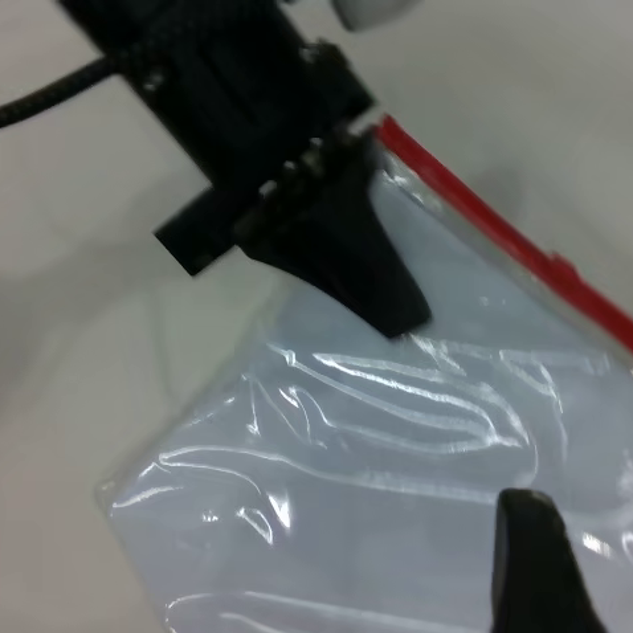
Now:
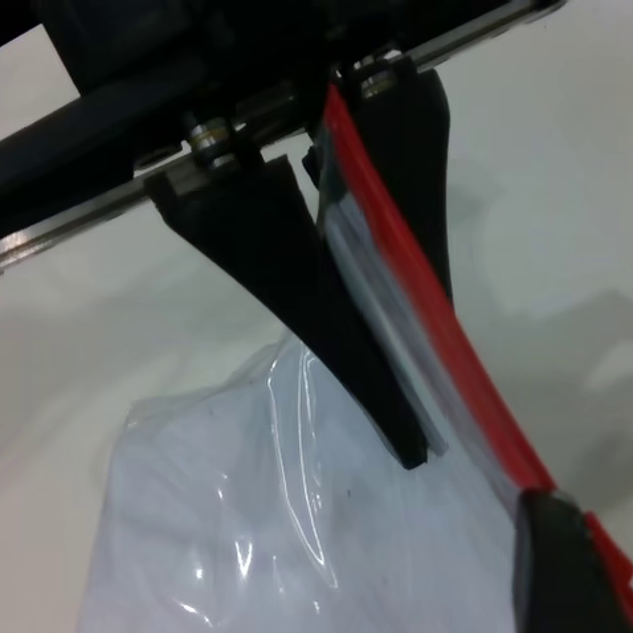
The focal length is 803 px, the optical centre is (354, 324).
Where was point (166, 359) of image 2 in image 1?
[140, 338]
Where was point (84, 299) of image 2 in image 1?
[56, 296]
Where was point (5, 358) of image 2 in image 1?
out of view
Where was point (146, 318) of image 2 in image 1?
[116, 306]
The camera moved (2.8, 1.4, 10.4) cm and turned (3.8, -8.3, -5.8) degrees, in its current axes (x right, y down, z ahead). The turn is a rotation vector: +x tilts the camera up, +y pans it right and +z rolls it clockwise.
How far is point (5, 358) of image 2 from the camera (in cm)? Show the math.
Same point in image 1: out of view, so can't triangulate
Depth ≈ 38.4 cm
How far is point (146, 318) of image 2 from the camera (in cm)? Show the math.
Same point in image 1: (116, 306)
Lens distortion: small
Without the rotation = (116, 306) rotated by (-3.8, 8.3, 5.8) degrees = (238, 342)
Parallax in x = 238 − 146 = 92 px
Pixels from centre = 238 − 354 = -116 px
Depth = (focal length × move right − pixels from centre × move ahead) / parallax = (803 × 2.8 − (-116) × 10.4) / 92 = (2248.4 − (-1206.4)) / 92 = 3454.8 / 92 = 37.6 cm
